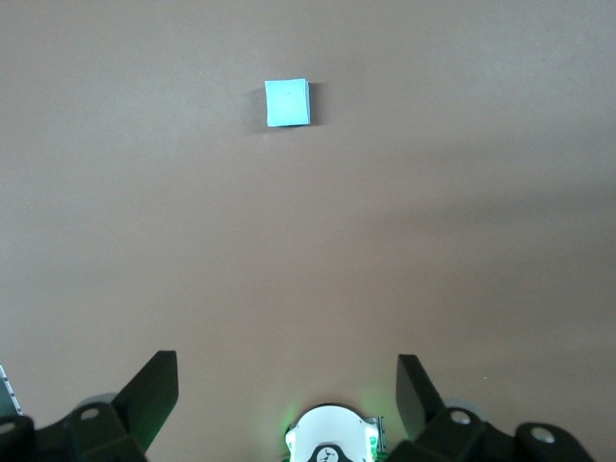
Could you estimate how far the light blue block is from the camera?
52.7 centimetres
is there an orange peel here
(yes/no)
no
